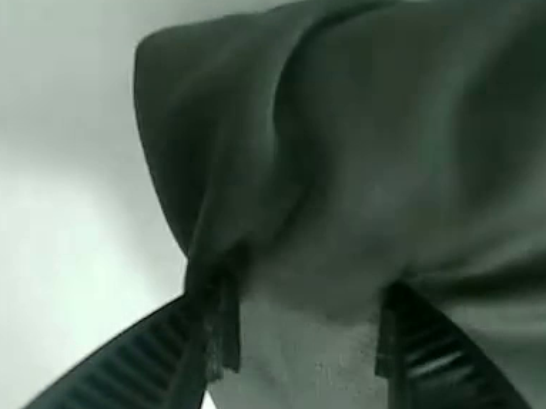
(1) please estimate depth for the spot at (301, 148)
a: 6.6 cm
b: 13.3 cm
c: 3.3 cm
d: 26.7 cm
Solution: b: 13.3 cm
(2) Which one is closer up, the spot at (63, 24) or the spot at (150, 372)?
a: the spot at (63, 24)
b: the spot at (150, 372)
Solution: b: the spot at (150, 372)
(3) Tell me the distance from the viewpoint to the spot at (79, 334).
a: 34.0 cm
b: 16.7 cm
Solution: b: 16.7 cm
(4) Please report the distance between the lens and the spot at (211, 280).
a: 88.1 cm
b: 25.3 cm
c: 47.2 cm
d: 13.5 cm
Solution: d: 13.5 cm
